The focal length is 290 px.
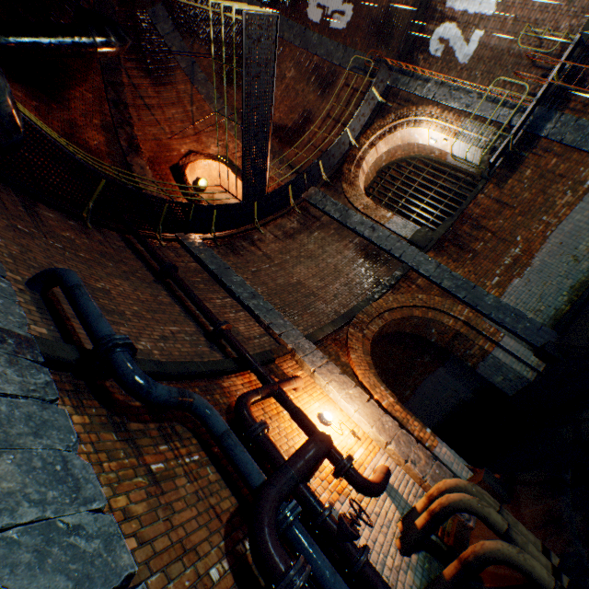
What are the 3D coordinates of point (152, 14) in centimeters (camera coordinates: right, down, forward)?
(-527, -1039, 1092)

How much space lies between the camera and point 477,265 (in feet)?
30.5

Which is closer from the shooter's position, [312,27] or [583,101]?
[583,101]

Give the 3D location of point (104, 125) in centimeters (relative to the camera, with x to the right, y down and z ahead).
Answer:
(-639, -568, 991)

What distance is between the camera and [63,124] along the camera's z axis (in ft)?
28.6

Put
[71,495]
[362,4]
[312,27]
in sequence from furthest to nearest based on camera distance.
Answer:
[312,27], [362,4], [71,495]

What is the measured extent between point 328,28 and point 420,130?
573 centimetres

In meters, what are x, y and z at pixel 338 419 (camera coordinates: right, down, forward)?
(0.83, 2.37, 5.59)

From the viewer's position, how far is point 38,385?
6.41 feet

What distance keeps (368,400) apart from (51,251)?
6.23 metres

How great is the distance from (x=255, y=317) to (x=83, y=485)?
5486mm

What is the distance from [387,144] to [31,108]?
38.4 feet

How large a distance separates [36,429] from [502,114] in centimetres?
1286

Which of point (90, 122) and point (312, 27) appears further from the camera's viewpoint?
point (312, 27)

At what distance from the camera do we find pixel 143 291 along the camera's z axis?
5617mm

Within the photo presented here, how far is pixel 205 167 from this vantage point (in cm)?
1217

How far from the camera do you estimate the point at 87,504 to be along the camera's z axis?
61.7 inches

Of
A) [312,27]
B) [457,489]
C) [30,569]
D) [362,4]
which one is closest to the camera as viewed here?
[30,569]

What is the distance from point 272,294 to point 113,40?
25.6 feet

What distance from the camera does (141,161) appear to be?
33.6 feet

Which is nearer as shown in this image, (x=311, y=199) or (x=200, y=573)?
(x=200, y=573)

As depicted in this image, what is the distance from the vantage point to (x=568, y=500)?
13.5 feet

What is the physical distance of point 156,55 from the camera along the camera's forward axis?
11.4m
